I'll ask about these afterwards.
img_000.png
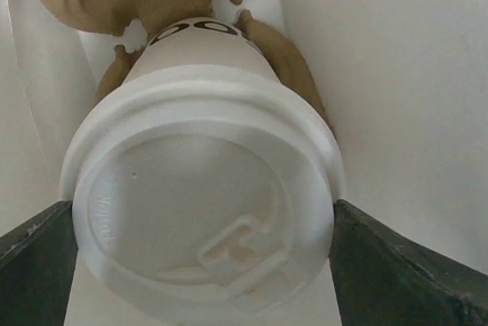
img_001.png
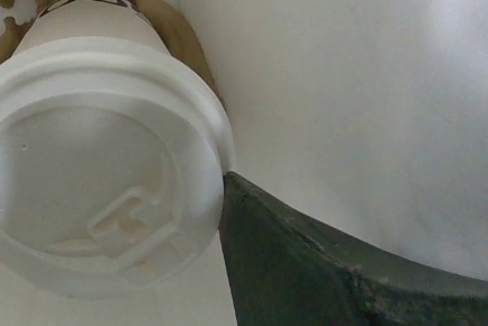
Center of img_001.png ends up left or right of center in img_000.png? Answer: right
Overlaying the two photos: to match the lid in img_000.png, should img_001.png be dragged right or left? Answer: right
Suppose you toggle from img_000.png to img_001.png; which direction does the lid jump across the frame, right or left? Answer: left
